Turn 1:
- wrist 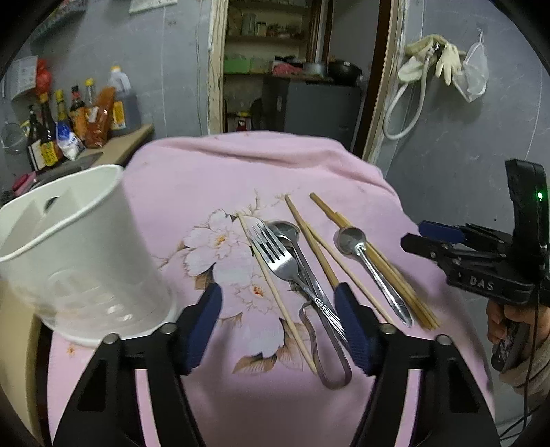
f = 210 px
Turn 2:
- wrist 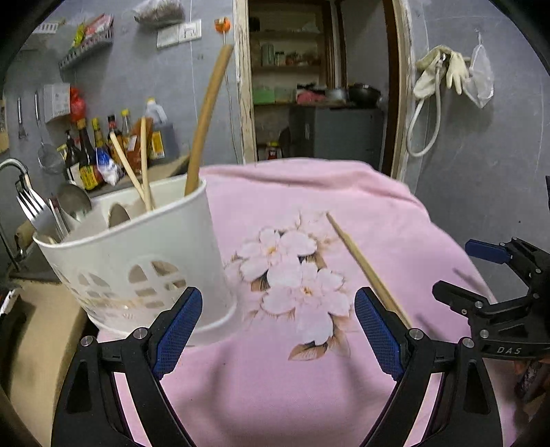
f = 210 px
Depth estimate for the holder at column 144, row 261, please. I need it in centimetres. 10.6cm.
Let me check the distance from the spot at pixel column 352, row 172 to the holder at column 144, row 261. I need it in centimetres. 37.7cm.
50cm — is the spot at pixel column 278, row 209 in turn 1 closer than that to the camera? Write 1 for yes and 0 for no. 1
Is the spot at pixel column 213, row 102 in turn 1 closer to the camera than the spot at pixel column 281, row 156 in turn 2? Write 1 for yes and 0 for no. 1
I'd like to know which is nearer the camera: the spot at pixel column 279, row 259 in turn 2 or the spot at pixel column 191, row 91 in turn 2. The spot at pixel column 279, row 259 in turn 2.
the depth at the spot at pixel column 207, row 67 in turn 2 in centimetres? 55.3cm.
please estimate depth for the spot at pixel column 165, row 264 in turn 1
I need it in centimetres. 19.5cm.
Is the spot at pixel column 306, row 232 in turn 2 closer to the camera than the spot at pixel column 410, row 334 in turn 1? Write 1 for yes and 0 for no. 0
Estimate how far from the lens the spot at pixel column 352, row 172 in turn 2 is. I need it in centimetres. 37.8cm.
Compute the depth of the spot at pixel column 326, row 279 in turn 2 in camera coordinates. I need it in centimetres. 22.1cm.
